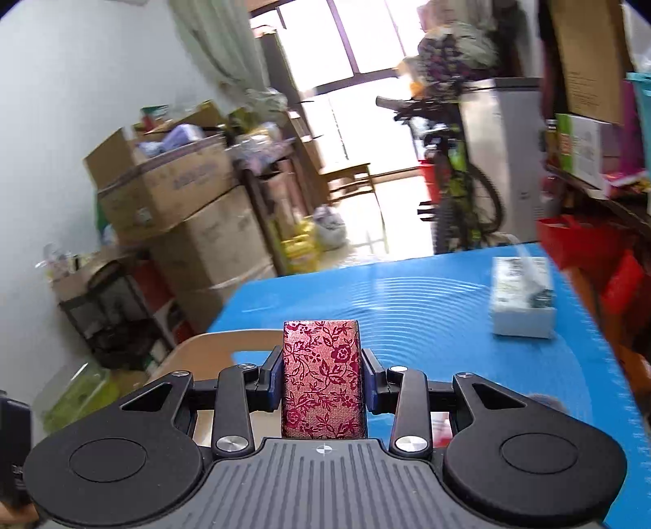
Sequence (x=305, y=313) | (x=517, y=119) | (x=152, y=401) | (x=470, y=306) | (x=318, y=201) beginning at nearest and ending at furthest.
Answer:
(x=152, y=401) < (x=470, y=306) < (x=305, y=313) < (x=517, y=119) < (x=318, y=201)

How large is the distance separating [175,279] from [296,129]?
1.244m

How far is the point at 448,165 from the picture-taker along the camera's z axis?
33.95 inches

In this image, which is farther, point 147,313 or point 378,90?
point 378,90

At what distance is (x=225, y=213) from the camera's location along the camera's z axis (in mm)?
1083

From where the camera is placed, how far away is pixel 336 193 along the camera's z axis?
2224mm

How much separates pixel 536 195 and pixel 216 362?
1.455 m

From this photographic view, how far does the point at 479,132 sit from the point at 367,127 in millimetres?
1651

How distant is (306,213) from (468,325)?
1.717 m

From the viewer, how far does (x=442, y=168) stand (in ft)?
4.805

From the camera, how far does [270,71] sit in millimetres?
1822

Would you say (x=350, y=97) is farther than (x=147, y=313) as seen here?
Yes

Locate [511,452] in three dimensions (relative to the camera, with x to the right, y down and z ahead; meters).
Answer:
(0.039, 0.034, 0.047)

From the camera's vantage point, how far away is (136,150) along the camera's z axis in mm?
727

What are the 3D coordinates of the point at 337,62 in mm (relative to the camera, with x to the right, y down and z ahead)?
(124, -2217, 2401)

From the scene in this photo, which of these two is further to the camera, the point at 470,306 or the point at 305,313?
the point at 305,313

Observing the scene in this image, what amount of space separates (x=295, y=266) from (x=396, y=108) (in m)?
0.939

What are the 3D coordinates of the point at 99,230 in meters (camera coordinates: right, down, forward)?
(-1.090, -0.272, 1.161)

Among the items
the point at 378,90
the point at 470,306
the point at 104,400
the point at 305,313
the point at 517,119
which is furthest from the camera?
the point at 378,90

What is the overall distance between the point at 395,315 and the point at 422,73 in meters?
1.933

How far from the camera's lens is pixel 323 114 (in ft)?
8.846

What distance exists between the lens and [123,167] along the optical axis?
0.721 metres

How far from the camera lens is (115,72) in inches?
45.26
